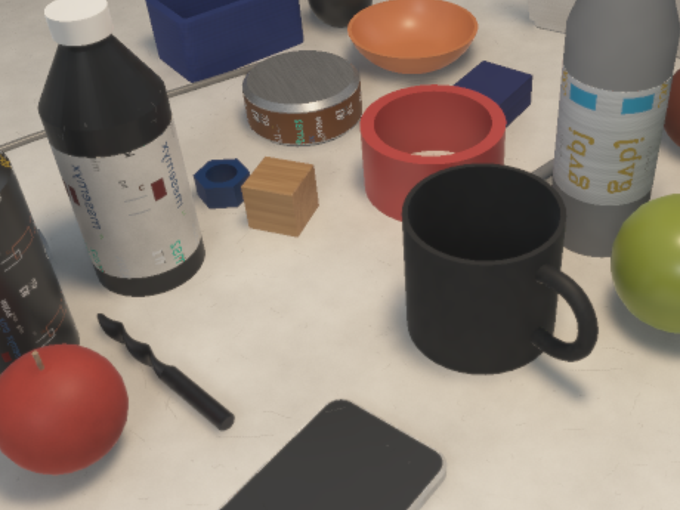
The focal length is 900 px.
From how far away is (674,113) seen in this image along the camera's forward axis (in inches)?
22.64

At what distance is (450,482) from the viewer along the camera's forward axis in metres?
0.42

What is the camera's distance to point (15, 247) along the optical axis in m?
0.44

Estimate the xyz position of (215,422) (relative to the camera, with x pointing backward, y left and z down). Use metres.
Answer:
(-0.454, 0.062, 0.083)

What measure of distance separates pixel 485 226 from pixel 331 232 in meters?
0.11

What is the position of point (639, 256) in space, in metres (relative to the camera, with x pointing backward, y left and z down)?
(-0.449, -0.154, 0.001)

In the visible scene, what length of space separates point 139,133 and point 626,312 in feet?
0.93

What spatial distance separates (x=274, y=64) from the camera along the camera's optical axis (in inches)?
26.36

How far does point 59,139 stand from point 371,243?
0.624ft

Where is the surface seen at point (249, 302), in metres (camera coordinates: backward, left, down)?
(-0.529, 0.052, 0.028)

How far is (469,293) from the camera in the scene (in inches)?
17.07

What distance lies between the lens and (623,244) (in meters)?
0.46

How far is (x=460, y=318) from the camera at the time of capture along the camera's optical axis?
1.466 feet

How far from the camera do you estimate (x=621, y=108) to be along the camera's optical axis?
464mm

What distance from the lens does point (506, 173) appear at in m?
0.48
